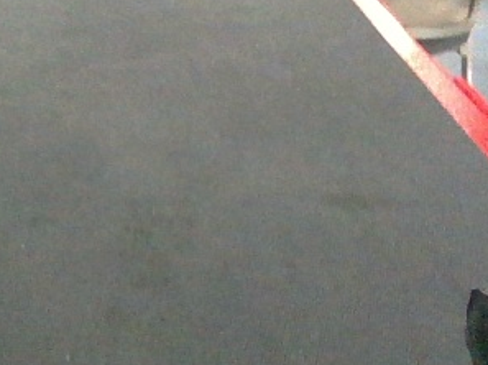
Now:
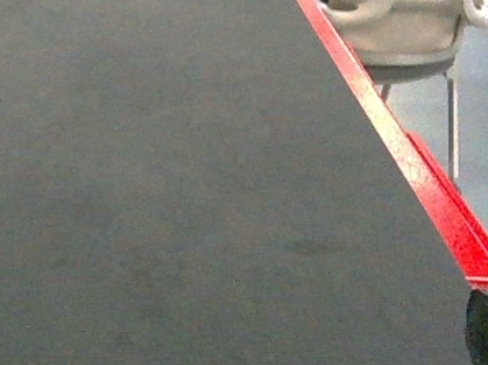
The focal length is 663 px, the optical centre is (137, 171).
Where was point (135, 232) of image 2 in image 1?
[132, 184]
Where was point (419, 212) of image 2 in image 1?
[483, 162]
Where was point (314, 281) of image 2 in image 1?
[362, 241]
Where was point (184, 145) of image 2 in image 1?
[191, 90]
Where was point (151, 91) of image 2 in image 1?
[151, 36]
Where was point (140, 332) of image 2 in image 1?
[139, 304]
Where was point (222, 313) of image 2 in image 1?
[246, 279]
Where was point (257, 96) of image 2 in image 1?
[273, 41]
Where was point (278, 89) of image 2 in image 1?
[297, 35]
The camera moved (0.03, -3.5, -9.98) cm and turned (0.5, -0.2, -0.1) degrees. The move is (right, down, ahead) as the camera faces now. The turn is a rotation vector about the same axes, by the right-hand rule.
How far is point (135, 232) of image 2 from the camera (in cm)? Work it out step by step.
In image 1: (132, 184)
Lens distortion: small
With the camera's turn undone = (132, 184) rotated by (-0.5, 0.2, 0.1) degrees = (134, 190)
Parallax in y = 190 - 232 = -42 px
Pixels from centre = 190 - 171 = 19 px
Depth = (focal length × move down - pixels from centre × move ahead) / parallax = (663 × (-3.5) - 19 × (-9.98)) / (-42) = (-2320.5 - (-189.62)) / (-42) = -2130.88 / (-42) = 50.7 cm
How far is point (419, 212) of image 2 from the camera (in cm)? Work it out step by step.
In image 1: (483, 162)
Lens distortion: small
With the camera's turn undone = (483, 162) rotated by (-0.5, 0.2, 0.1) degrees = (486, 168)
Parallax in x = 486 - 419 = 67 px
Pixels from centre = 486 - 137 = 349 px
Depth = (focal length × move right - pixels from centre × move ahead) / parallax = (663 × 0.03 - 349 × (-9.98)) / 67 = (19.89 - (-3483.02)) / 67 = 3502.91 / 67 = 52.3 cm
